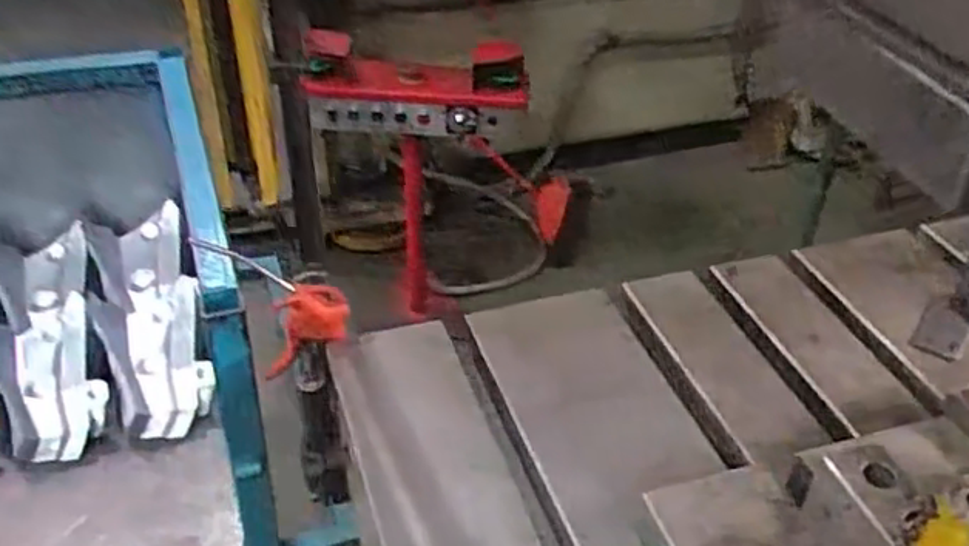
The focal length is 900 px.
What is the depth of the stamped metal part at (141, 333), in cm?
125.7
